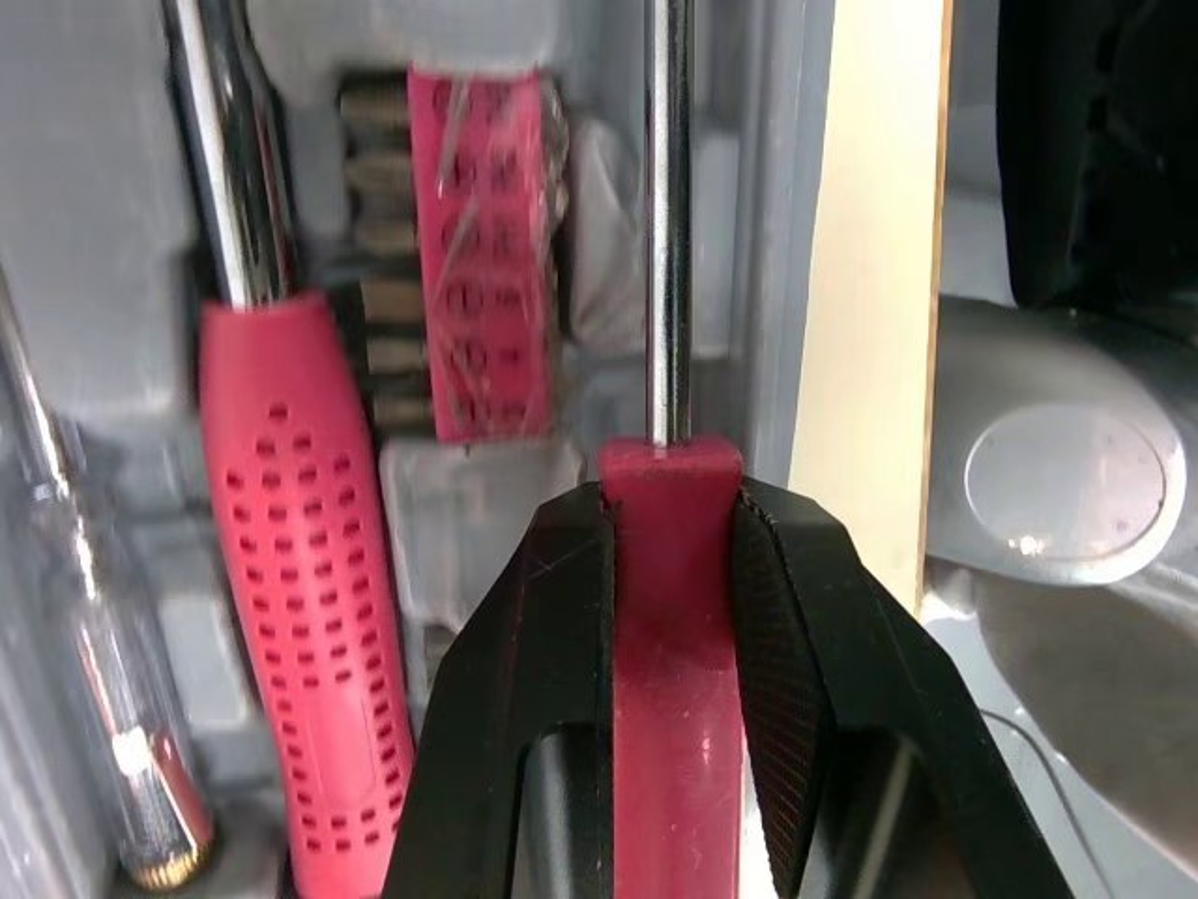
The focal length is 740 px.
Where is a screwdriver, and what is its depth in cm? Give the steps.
Position in the image: (292, 476)
Endpoints: (207, 457), (366, 434)
Span in the image = √((366 - 207)² + (457 - 434)²) = 161 px
Actual span ≈ 2.0 cm
Depth = focal length × actual span / span in the image = 740 × 2.0 / 161 = 9.2 cm
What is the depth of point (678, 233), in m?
0.09
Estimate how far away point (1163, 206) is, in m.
0.21
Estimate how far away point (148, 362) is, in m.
0.09
